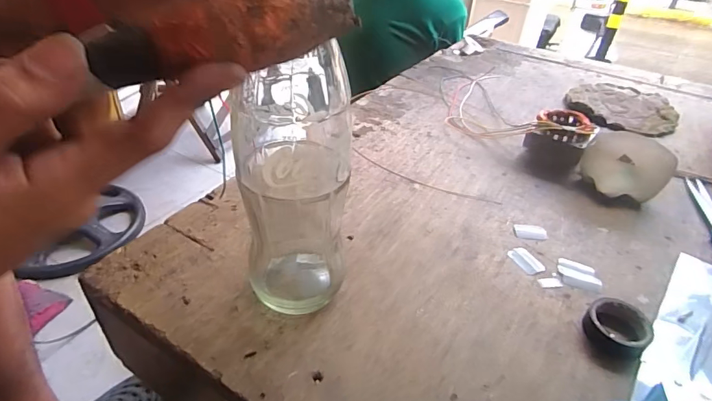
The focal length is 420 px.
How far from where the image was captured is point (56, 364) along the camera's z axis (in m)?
0.976

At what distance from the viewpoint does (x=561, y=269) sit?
40.6 cm

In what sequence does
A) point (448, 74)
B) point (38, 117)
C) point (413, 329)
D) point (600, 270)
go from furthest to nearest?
point (448, 74) → point (600, 270) → point (413, 329) → point (38, 117)

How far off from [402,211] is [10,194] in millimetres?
360

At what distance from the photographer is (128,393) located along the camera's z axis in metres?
0.727

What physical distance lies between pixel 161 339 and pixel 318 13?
10.53 inches

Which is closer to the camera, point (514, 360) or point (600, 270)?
point (514, 360)

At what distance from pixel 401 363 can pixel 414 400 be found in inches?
1.14

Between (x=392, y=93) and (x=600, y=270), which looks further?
(x=392, y=93)

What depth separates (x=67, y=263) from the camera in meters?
1.217

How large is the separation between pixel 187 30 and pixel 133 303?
25.7cm

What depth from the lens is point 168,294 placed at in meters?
0.355

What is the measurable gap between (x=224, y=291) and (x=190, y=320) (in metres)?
0.037

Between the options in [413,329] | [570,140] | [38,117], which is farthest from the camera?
[570,140]

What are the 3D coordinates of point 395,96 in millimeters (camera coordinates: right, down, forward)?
(68, -177, 719)

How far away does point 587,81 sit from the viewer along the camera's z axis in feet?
2.727

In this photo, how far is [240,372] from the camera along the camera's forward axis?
0.304m

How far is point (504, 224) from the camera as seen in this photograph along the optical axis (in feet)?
1.501

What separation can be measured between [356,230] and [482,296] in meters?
0.137

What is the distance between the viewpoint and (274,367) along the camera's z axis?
0.308m

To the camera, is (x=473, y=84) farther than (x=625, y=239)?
Yes

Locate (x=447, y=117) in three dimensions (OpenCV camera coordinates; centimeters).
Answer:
(14.4, -13.0, 66.1)

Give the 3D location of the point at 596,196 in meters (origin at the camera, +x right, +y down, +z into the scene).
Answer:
(0.289, -0.004, 0.507)
